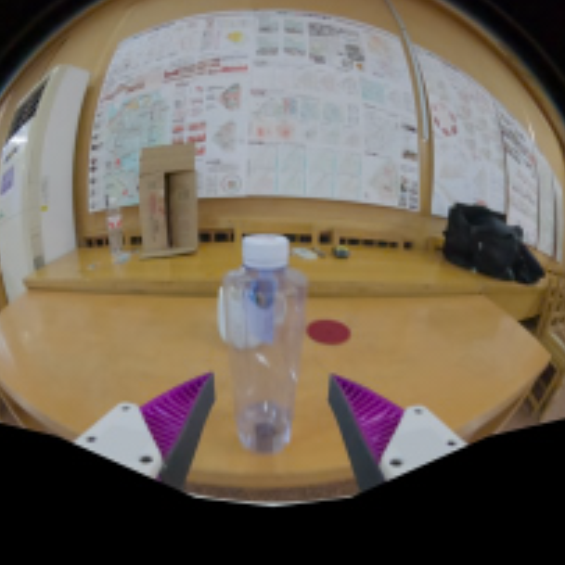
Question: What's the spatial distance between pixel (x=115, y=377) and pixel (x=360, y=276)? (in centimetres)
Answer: Somewhere around 63.4 cm.

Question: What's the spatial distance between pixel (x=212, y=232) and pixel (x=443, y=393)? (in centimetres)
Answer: Somewhere around 102.0 cm.

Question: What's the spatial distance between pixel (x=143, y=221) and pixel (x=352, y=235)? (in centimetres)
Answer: Somewhere around 88.8 cm.

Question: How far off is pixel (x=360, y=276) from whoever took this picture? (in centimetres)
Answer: I'd say 66.7 cm.

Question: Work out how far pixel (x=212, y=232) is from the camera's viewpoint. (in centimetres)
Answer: It's 103.9 cm away.

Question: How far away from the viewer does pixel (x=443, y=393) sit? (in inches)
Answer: That's 11.8 in.

